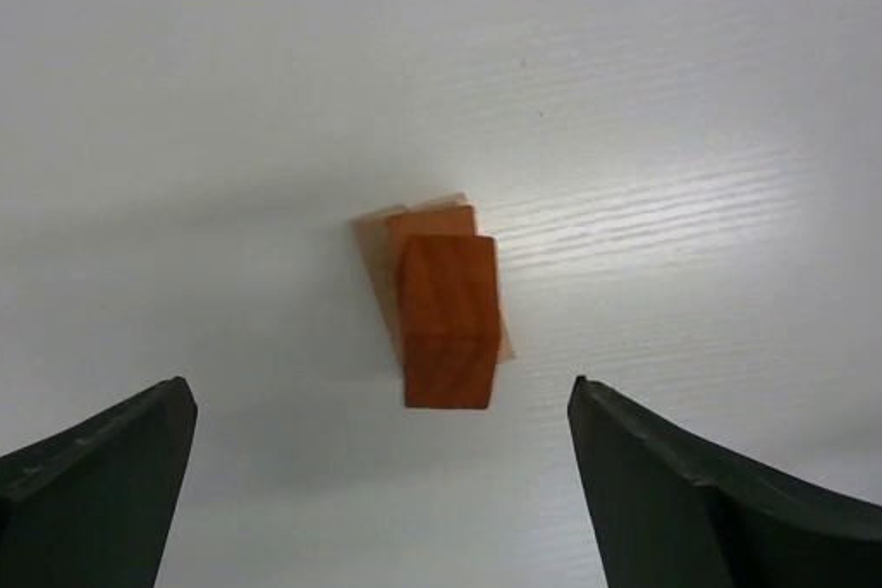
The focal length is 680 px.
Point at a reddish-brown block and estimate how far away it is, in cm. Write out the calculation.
Location: (449, 310)
Edges: (449, 236), (449, 408)
Size in the image = 408 - 236 = 172 px
Actual size: about 5.9 cm
Depth = focal length * actual size / size in the image = 680 * 5.9 / 172 = 23.3 cm
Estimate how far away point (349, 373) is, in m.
0.307
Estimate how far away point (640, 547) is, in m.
0.105
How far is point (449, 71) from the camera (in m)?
0.292
